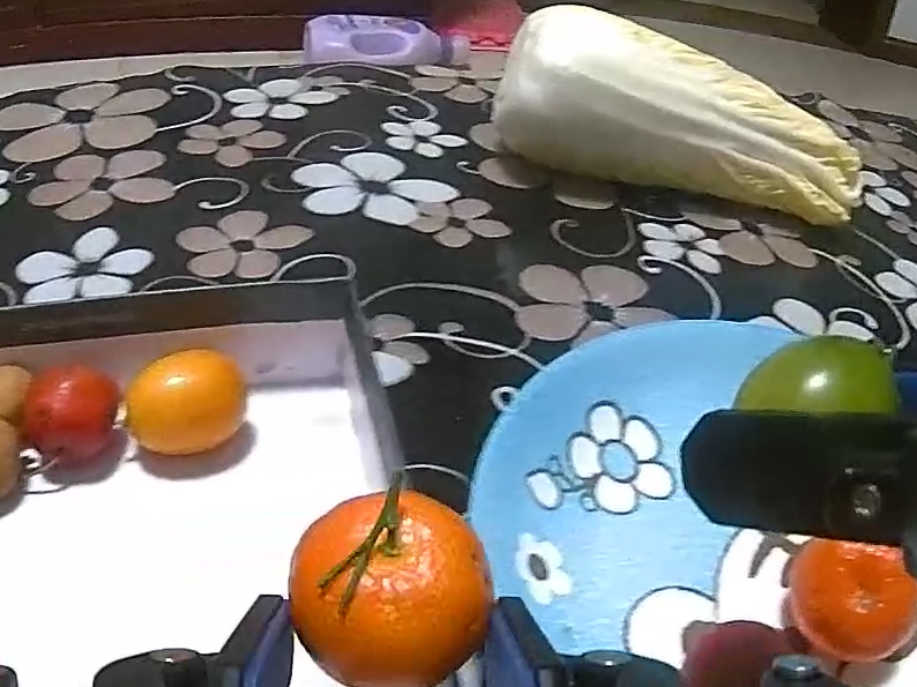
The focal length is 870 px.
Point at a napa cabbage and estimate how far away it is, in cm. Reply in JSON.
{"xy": [671, 114], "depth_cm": 38.3}
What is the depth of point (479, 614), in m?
0.147
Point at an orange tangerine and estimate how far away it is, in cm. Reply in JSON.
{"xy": [390, 594], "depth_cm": 14.3}
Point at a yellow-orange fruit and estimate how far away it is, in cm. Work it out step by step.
Location: (186, 400)
Endpoints: (123, 407), (247, 398)
Apparent span = sqrt((247 - 123)^2 + (407 - 398)^2) = 124 px
Physical span: about 3.8 cm
Depth = focal length * physical span / apparent span = 870 * 3.8 / 124 = 26.7 cm
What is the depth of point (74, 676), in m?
0.211
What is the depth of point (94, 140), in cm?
42.8
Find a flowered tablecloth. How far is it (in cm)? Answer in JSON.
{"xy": [163, 213], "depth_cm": 37.8}
